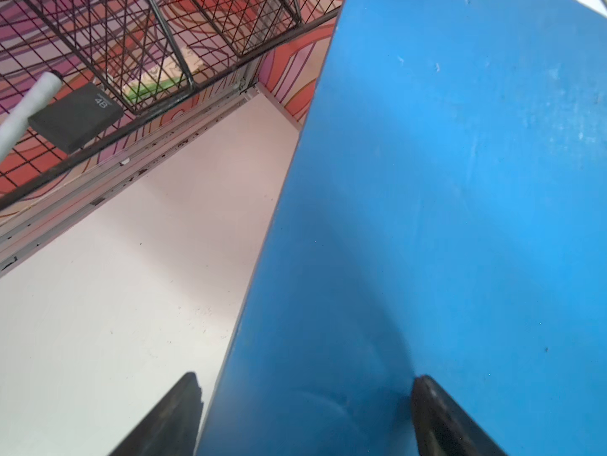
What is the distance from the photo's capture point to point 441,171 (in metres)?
0.121

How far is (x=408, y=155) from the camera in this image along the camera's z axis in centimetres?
12.1

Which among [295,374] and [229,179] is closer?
[295,374]

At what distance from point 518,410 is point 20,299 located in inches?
18.63

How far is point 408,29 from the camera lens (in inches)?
5.37

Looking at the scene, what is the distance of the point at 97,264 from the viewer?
37.9cm

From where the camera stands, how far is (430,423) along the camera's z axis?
80 millimetres

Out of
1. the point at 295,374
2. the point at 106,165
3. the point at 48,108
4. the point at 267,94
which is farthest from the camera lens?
the point at 267,94

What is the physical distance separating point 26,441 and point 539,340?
459 millimetres

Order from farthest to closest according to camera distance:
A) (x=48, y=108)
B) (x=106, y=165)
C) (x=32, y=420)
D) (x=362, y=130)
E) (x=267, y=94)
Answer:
(x=267, y=94)
(x=106, y=165)
(x=32, y=420)
(x=48, y=108)
(x=362, y=130)

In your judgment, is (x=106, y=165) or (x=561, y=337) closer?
(x=561, y=337)

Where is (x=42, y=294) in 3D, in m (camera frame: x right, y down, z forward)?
(-0.318, 0.075, 0.342)

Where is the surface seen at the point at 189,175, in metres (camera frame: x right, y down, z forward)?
(-0.196, -0.085, 0.486)

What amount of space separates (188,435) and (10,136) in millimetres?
182

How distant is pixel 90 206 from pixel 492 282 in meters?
0.498

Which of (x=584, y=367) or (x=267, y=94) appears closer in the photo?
(x=584, y=367)

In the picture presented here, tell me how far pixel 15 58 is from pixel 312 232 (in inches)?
13.35

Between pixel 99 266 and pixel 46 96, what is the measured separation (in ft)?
0.875

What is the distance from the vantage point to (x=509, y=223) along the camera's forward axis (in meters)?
0.119

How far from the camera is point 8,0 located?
0.773ft

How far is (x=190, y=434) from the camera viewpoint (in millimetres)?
85

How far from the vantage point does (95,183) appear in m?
0.443

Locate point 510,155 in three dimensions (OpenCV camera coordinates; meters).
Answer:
(0.092, -0.030, 0.125)
